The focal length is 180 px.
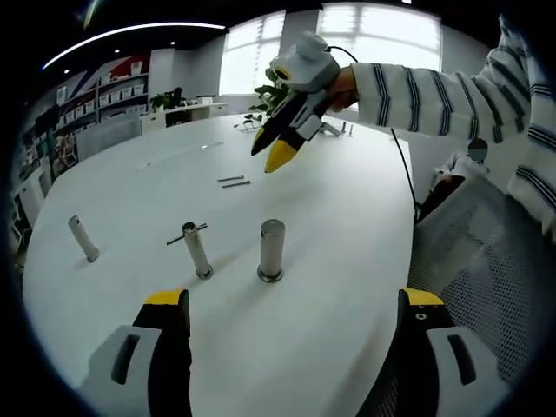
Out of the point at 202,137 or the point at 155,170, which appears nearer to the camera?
the point at 155,170

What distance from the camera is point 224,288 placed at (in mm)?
159

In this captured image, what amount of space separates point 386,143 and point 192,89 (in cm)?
502.1

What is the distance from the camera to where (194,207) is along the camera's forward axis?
254 mm

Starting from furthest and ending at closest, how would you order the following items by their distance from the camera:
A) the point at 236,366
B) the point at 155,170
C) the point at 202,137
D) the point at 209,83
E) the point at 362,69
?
the point at 209,83, the point at 202,137, the point at 155,170, the point at 362,69, the point at 236,366

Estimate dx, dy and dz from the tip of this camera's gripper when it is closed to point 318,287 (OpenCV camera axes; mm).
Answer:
(25, 17, 59)

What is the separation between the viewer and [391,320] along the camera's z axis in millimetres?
144

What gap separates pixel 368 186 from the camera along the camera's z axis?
39.3 cm

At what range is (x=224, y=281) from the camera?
6.52 inches

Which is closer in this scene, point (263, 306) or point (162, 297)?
point (162, 297)

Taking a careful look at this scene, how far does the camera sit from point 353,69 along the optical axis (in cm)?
18.5

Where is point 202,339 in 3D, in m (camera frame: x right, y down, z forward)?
(-0.073, 0.105, 0.114)

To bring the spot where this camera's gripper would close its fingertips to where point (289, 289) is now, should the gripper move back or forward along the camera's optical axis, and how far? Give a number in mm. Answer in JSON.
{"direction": "forward", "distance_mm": 54}

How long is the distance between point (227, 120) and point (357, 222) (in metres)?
0.998

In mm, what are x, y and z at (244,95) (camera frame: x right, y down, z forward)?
(-862, -2199, 2902)

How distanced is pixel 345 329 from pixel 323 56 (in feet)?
0.981

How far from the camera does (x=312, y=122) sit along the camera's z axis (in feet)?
0.707

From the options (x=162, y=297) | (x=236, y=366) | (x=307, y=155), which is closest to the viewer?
(x=162, y=297)

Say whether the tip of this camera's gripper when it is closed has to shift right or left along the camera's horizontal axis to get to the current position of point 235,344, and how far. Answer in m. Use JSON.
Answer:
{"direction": "left", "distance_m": 0.048}

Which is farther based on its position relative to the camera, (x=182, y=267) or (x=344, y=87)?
(x=344, y=87)

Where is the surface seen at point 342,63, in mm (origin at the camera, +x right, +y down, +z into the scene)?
(701, -1994, 1802)

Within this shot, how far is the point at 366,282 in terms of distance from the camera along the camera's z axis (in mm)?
183

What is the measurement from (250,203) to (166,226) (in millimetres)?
133

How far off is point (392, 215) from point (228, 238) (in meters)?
0.277

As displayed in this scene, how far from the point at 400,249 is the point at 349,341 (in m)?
0.161

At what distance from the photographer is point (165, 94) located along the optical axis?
2188 millimetres

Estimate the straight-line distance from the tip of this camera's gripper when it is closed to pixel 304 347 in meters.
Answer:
0.054
